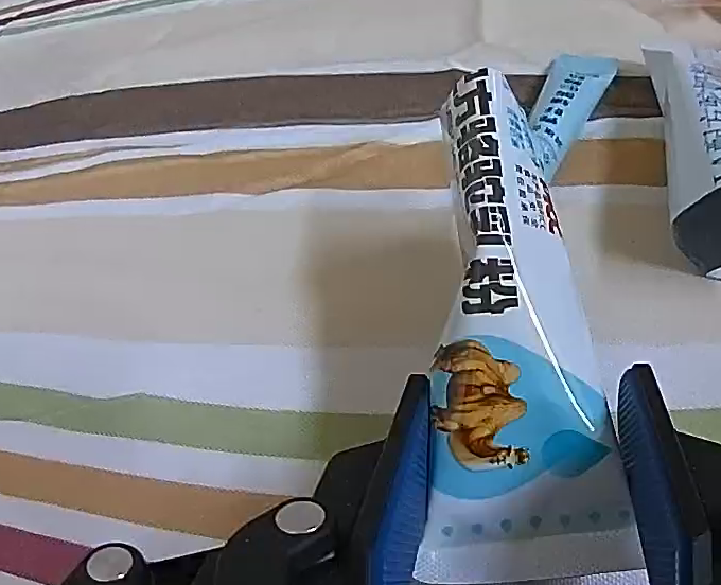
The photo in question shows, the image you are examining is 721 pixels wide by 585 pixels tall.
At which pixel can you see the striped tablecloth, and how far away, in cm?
(93, 262), 19.2 cm

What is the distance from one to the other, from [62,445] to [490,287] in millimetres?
115

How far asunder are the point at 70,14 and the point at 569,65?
29.9 centimetres

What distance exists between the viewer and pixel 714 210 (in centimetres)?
13.6

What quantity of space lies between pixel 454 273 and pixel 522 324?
5.9 centimetres

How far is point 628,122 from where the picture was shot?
19.7 centimetres

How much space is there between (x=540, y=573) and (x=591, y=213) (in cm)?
10.8

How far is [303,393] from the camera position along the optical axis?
0.15m

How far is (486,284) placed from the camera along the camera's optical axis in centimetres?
11.2

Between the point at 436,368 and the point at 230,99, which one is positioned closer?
the point at 436,368

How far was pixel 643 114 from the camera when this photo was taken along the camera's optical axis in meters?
0.20

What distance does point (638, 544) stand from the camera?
0.10m

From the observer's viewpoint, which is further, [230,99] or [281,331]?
[230,99]

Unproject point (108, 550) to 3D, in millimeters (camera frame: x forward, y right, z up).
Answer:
(81, -37, -35)

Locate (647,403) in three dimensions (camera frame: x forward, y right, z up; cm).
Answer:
(9.8, 4.6, -1.9)

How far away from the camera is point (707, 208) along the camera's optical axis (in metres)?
0.14

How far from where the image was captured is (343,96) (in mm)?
228

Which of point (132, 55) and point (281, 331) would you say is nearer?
point (281, 331)
